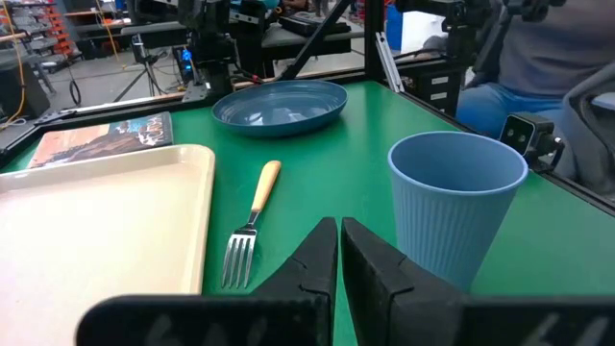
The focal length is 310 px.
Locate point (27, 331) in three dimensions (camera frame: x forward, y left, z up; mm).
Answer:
(299, 274, -150)

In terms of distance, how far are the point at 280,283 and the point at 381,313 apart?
0.02 meters

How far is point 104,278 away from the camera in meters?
0.34

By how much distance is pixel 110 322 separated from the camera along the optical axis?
0.04 meters

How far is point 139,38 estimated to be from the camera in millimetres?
1120

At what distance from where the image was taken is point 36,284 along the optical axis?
1.123 feet

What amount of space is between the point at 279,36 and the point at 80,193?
39.80 inches

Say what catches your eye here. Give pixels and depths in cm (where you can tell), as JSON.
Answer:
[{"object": "fork", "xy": [248, 235], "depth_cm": 35.5}, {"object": "cup", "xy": [456, 216]}]

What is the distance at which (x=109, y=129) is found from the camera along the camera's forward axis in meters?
0.71

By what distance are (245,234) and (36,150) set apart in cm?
62.8

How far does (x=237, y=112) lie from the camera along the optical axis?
27.82 inches

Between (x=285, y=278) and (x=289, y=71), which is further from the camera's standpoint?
(x=289, y=71)

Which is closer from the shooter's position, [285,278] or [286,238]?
[285,278]

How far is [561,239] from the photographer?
342 mm

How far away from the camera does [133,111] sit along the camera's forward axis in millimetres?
813

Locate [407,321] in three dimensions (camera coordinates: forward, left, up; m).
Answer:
(0.051, -0.016, -0.024)

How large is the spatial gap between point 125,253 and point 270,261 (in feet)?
0.59

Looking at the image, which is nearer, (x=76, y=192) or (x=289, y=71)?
(x=76, y=192)
